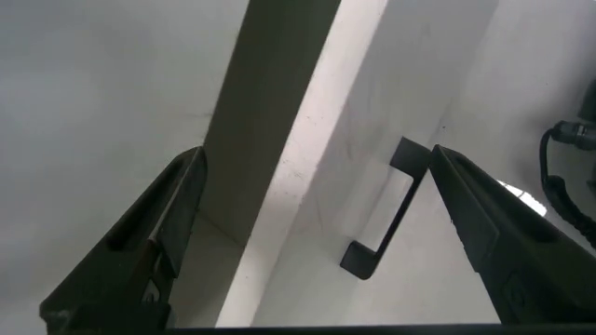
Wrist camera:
**What's the z-distance of point (x=583, y=173) from the camera? Report lengths in m.**
0.452 metres

**From the camera, how far is point (x=514, y=83)? Report lengths in m.**
0.498 metres

**Depth estimate for point (x=399, y=244), please. Report lengths in m.**
0.590 metres

